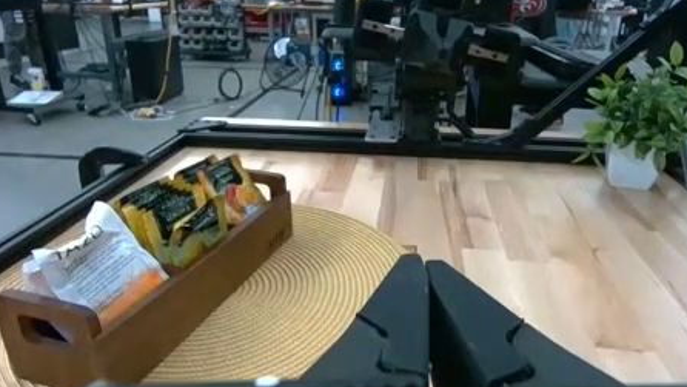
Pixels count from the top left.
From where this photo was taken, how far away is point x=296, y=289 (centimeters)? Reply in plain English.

Point x=296, y=289 lies at roughly 37.8 centimeters from the camera.

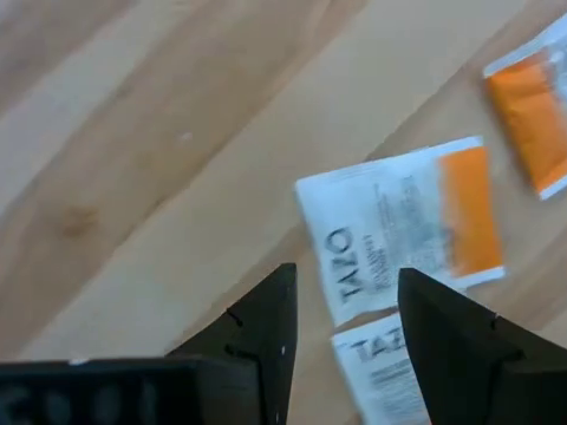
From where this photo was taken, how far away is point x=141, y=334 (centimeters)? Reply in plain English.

Point x=141, y=334 lies at roughly 18.7 centimeters from the camera.

